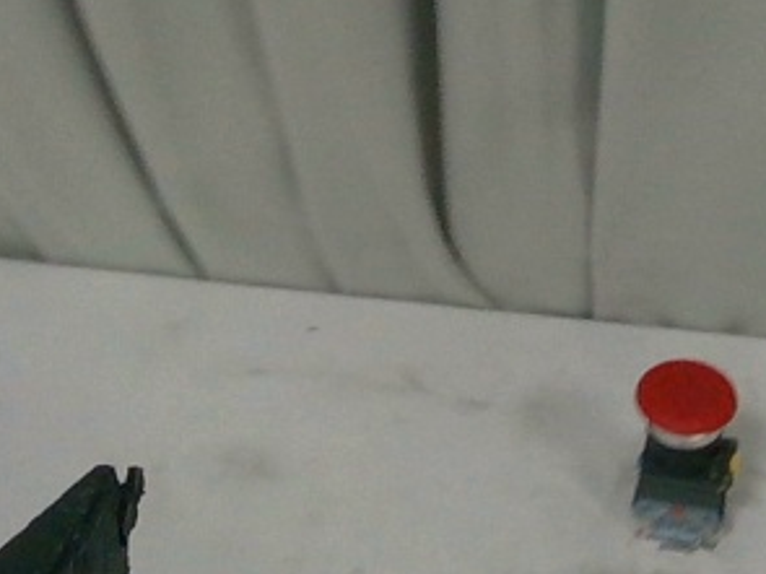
[request] Which side of the image should the red-capped button move toward to become horizontally centred?
(A) right
(B) left
[reply] B
[request] Does the red-capped button have a width above 2 cm?
(A) Yes
(B) No
[reply] A
